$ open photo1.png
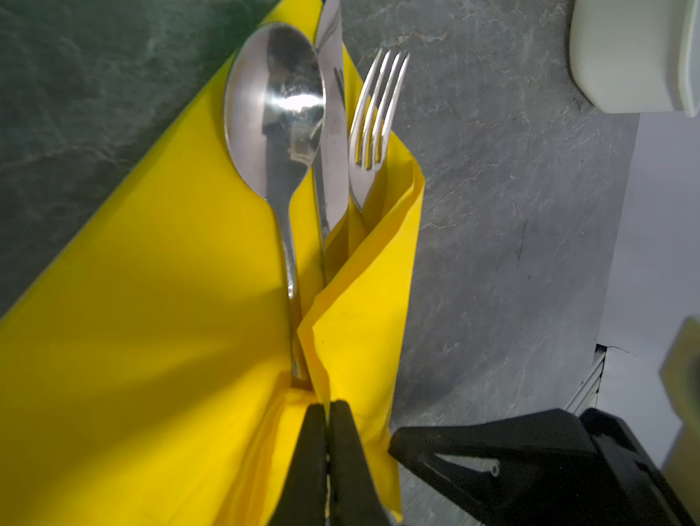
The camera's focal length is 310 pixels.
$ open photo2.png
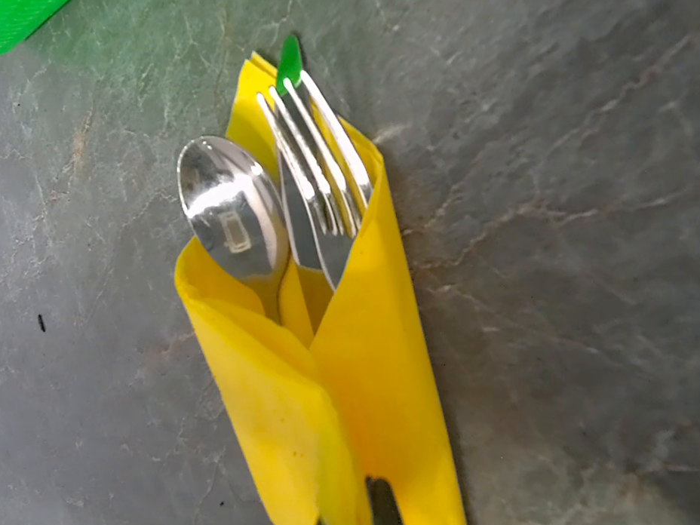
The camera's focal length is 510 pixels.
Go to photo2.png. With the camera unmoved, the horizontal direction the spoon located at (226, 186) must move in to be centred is right.
